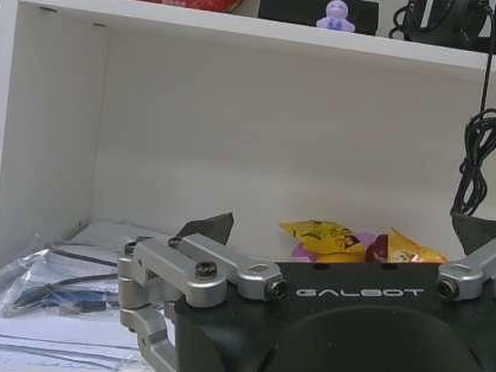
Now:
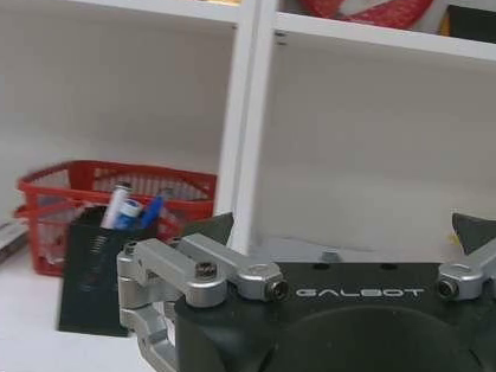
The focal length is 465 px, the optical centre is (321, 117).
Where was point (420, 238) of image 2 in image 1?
[257, 226]
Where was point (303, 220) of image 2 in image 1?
[135, 206]
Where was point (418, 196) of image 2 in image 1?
[253, 183]
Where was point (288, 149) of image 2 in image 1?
[119, 133]
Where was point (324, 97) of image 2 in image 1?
[156, 81]
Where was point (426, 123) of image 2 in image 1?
[261, 109]
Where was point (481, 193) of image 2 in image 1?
[319, 181]
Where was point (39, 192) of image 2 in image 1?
out of view
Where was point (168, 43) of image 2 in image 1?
out of view
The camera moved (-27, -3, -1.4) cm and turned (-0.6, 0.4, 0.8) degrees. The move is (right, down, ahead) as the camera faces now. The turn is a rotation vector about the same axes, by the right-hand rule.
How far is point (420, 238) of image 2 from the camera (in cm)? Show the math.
Same point in image 1: (257, 226)
Lens distortion: small
With the camera's turn undone = (257, 226) rotated by (0.6, -0.4, -0.8) degrees = (255, 222)
Disparity in x = 255 - 420 = -165 px
Pixels from centre = 255 - 321 = -66 px
Depth = (focal length · move right - pixels from centre · move ahead) / disparity = (465 · (-27) - (-66) · (-1.4)) / (-165) = (-12555 - 92.4) / (-165) = -12647.4 / (-165) = 76.7 cm
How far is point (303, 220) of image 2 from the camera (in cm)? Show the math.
Same point in image 1: (135, 206)
Lens distortion: small
With the camera's turn undone = (135, 206) rotated by (0.6, -0.4, -0.8) degrees = (133, 204)
Disparity in x = 133 - 303 = -170 px
Pixels from centre = 133 - 321 = -188 px
Depth = (focal length · move right - pixels from centre · move ahead) / disparity = (465 · (-27) - (-188) · (-1.4)) / (-170) = (-12555 - 263.2) / (-170) = -12818.2 / (-170) = 75.4 cm
